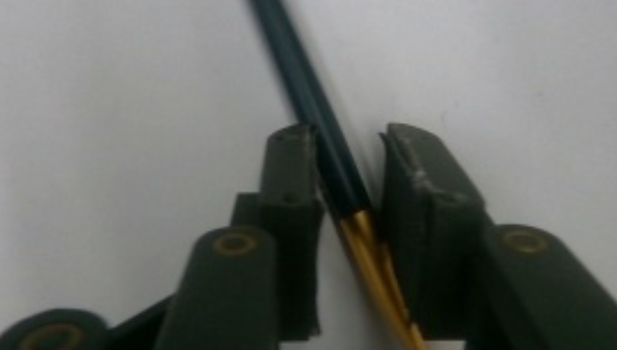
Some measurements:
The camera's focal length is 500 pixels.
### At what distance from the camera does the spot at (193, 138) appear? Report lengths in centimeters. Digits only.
11.2

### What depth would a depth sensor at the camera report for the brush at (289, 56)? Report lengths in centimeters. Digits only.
11.0

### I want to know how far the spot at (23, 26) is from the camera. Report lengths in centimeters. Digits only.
11.3

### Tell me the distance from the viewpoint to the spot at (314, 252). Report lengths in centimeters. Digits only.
7.6

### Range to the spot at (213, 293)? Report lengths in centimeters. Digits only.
6.1

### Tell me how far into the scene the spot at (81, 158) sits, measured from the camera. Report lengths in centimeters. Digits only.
11.1

